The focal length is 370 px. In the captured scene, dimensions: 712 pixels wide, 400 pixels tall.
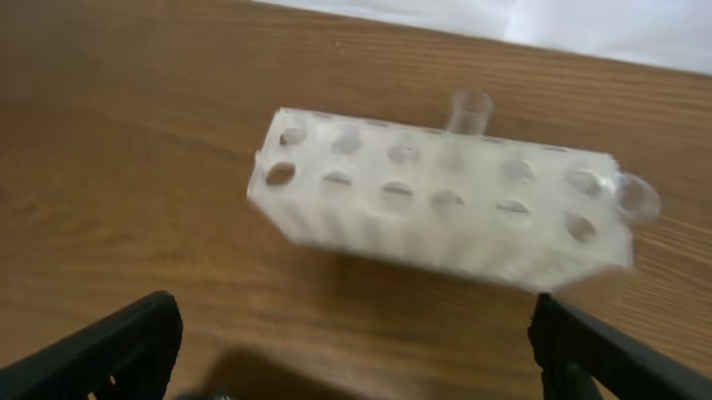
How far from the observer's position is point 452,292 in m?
0.248

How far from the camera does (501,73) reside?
0.310m

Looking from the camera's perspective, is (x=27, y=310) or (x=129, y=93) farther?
(x=129, y=93)

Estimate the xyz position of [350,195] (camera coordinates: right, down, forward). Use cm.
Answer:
(-0.2, -0.4, 18.3)

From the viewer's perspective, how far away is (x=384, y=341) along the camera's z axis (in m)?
0.241

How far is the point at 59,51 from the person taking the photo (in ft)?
1.261

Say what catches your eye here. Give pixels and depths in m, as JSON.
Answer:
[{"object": "rack", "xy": [446, 217], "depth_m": 0.175}]

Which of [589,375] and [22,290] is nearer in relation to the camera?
[589,375]

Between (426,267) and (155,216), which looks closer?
(426,267)

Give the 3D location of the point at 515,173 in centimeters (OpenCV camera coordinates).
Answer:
(7.9, -1.5, 17.8)

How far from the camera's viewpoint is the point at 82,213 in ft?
0.999

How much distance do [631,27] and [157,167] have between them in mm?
401

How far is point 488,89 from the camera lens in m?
0.305

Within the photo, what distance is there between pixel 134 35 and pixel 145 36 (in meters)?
0.014

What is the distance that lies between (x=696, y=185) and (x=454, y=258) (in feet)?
0.622

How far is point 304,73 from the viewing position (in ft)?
1.097

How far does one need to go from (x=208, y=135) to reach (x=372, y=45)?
0.559 feet

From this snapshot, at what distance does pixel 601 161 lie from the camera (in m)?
0.177
